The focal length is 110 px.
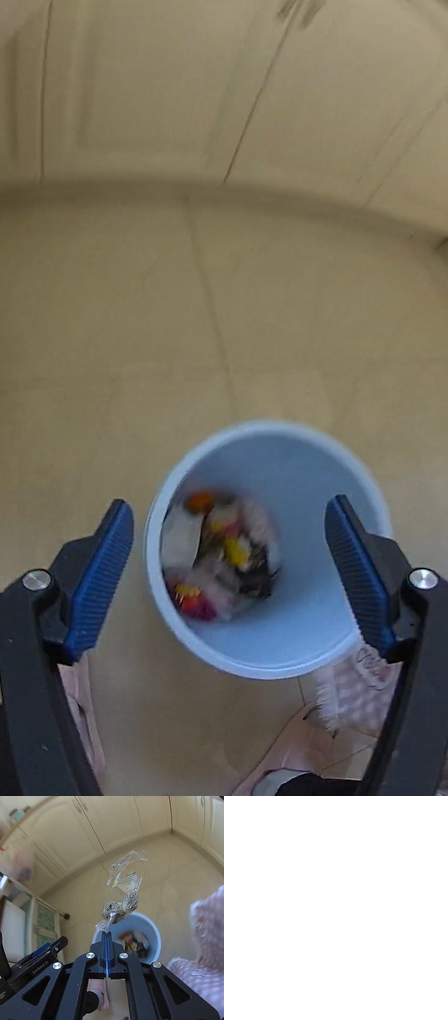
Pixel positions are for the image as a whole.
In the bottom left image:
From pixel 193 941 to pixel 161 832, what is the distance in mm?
1073

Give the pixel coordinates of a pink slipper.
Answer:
(106, 1000)

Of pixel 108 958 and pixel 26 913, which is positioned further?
pixel 26 913

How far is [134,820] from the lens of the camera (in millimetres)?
662

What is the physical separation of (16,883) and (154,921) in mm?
809

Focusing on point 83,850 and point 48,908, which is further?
point 83,850

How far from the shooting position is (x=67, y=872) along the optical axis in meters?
0.877

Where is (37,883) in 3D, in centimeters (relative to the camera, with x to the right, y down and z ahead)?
(-69.6, -22.9, 81.2)

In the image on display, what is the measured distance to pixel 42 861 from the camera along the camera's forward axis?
0.671 metres

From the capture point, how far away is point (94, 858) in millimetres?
878

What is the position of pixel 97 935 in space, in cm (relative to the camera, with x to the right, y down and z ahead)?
(-5.4, 10.2, 38.7)

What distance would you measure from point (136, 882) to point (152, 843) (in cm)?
103.4

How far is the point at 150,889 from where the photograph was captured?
2.241 ft

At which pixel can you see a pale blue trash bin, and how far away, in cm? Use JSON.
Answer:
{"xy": [156, 932], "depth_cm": 32.2}

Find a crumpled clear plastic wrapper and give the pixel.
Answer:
[123, 892]

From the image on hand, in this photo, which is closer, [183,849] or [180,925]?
[180,925]

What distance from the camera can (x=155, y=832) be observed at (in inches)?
32.35

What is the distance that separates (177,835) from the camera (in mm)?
805

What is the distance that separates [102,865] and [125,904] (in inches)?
34.62

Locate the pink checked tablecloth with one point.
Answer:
[212, 933]

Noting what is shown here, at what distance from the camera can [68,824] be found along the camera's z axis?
532mm
